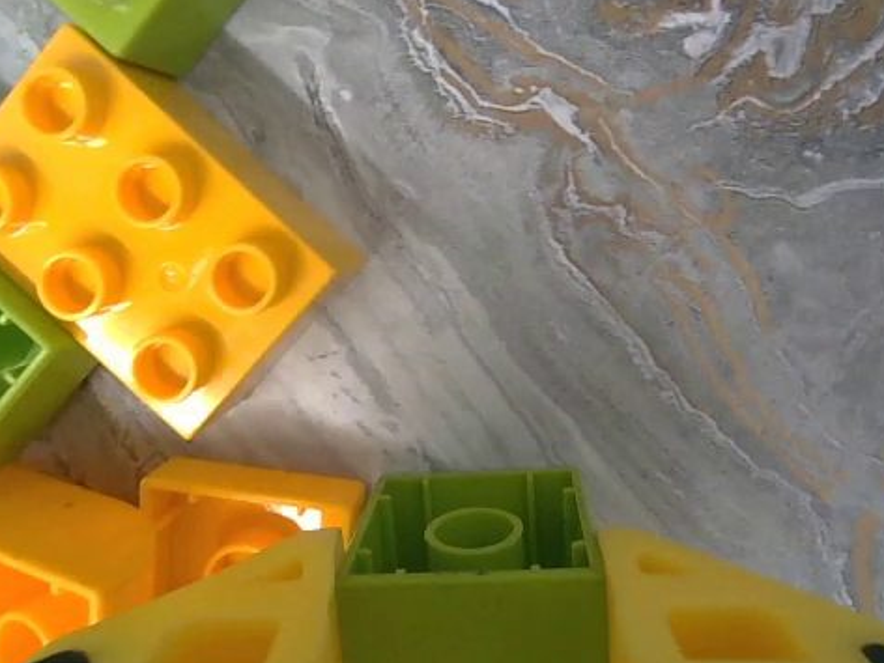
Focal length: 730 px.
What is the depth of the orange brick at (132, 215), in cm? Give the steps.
Physical size: about 4.7 cm
Edges: (7, 99), (272, 345)
Size in the image = sqrt((272 - 7)^2 + (345 - 99)^2) = 362 px
Depth = focal length * physical size / size in the image = 730 * 4.7 / 362 = 9.5 cm
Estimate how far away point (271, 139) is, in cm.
11.2
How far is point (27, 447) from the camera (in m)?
0.121
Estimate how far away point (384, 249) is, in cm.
11.2
